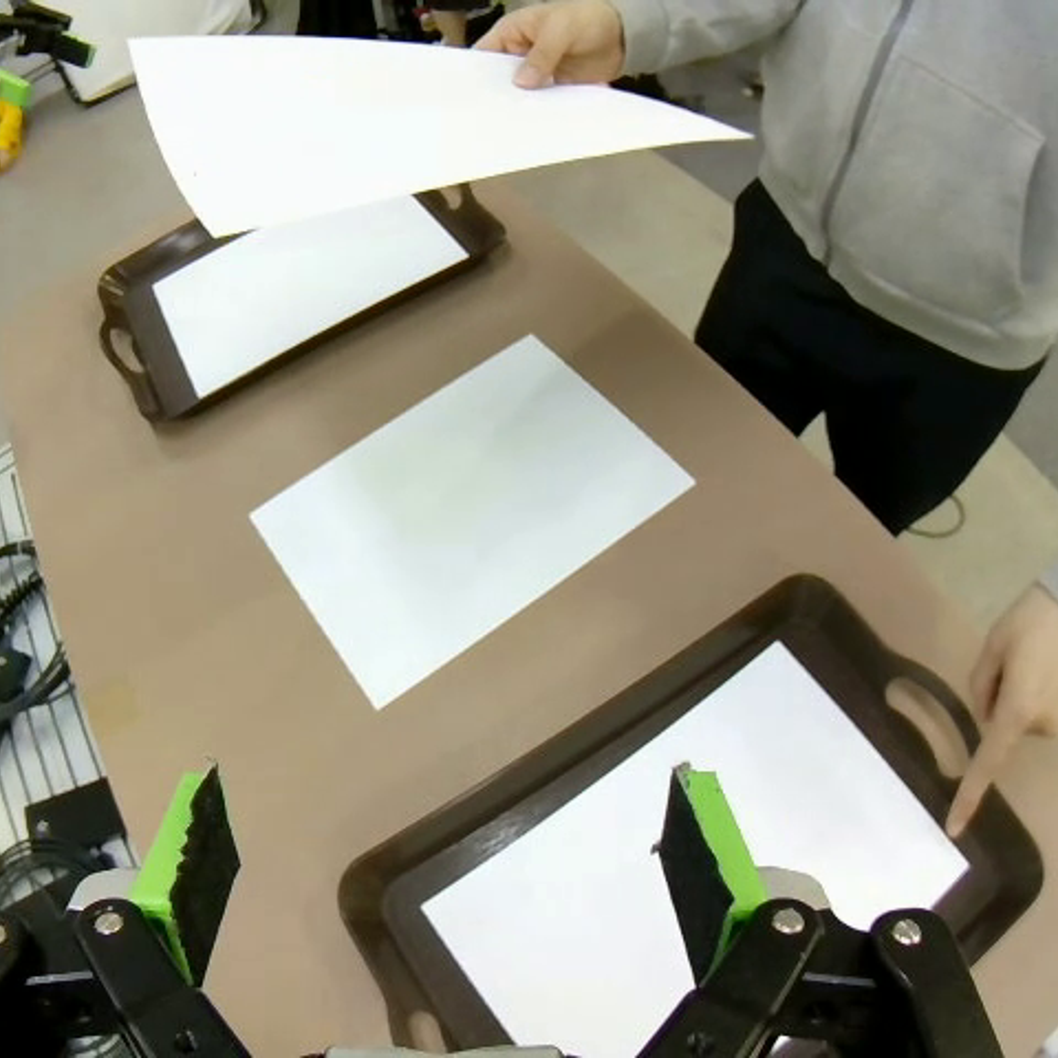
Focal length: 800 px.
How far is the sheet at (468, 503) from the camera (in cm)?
64.7
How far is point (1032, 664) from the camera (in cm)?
36.2
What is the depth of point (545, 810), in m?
0.492
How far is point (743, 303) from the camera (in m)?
0.790
